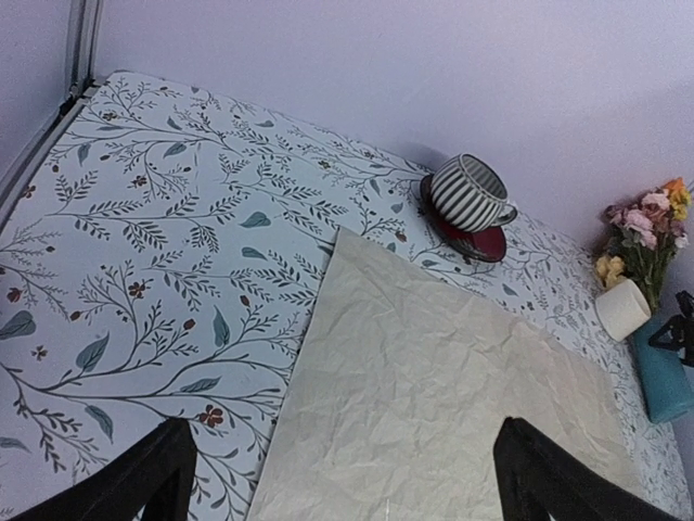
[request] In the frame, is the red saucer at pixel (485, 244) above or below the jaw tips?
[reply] Above
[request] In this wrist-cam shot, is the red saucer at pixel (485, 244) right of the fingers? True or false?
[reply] True
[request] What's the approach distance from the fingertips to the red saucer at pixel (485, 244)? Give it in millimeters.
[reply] 381 mm
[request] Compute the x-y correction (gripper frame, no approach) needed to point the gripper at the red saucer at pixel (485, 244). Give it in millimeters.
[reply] Right 192 mm, then down 106 mm
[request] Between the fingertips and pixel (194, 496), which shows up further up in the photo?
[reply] The fingertips
